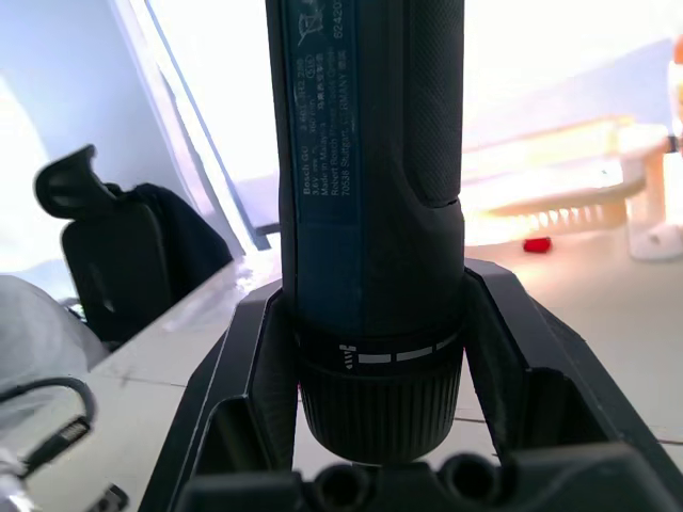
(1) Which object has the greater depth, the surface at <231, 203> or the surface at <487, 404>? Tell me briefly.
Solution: The surface at <231, 203>.
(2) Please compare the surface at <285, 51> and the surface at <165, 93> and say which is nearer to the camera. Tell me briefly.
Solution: The surface at <285, 51> is nearer the lens.
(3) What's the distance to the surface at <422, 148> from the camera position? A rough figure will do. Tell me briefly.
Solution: The surface at <422, 148> sits about 7 centimeters away.
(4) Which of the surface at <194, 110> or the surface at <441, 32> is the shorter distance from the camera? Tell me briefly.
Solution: It looks like the surface at <441, 32> is nearer.
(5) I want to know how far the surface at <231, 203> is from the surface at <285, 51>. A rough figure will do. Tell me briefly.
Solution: It's about 112 centimeters.
